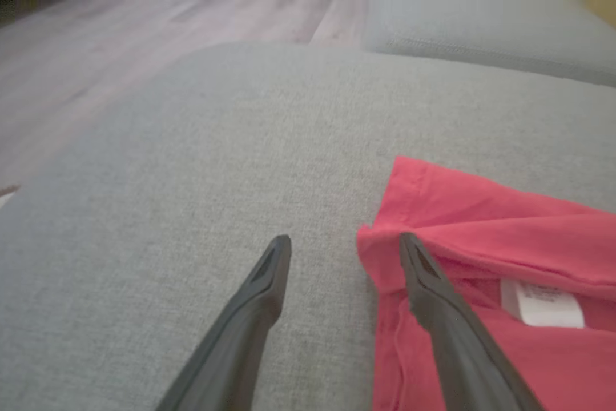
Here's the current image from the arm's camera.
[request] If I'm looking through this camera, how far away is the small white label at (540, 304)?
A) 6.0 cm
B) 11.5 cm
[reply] B)
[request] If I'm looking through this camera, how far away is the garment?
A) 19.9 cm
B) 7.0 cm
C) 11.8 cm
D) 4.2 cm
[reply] C)
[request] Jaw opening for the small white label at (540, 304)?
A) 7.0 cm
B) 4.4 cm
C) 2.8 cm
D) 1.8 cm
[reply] D)
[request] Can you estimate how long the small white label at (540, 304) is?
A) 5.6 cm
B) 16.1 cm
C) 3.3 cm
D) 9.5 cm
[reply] C)
